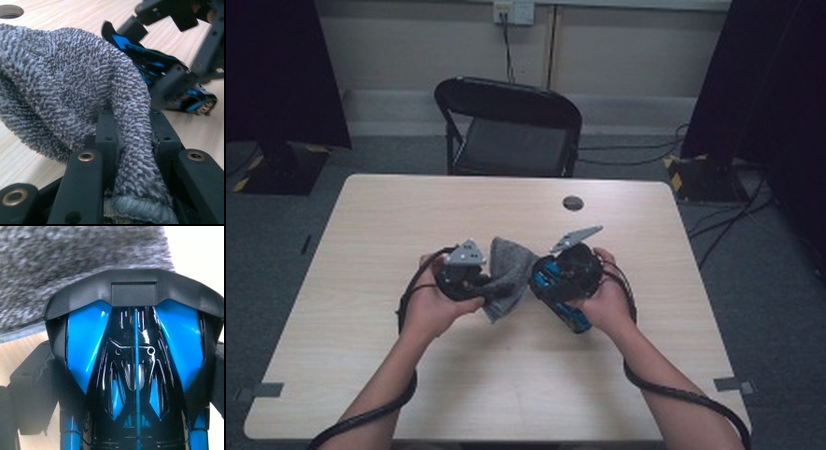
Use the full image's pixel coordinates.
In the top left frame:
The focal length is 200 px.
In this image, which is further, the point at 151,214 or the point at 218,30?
the point at 218,30

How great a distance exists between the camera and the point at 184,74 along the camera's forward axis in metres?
0.14

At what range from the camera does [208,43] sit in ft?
0.43

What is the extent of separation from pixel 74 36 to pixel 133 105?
54mm

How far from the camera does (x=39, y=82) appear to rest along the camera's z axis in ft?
0.32

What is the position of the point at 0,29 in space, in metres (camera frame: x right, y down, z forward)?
(-0.053, -0.039, 0.095)

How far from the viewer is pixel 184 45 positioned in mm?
346

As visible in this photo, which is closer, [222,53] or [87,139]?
[87,139]

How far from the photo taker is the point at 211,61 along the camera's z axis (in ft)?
0.42

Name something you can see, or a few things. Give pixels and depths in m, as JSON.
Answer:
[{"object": "pouch", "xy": [52, 84], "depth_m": 0.099}, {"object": "car", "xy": [160, 65], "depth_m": 0.177}]

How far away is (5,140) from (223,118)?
247mm

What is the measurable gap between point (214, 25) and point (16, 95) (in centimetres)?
12.9

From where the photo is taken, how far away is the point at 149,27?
366 mm

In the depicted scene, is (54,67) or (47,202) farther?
(54,67)

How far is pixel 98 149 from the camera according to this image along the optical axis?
0.250 ft

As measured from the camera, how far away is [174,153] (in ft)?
0.25

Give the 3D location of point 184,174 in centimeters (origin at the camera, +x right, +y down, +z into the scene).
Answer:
(2.3, 2.0, 6.5)

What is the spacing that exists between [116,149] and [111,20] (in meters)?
0.34
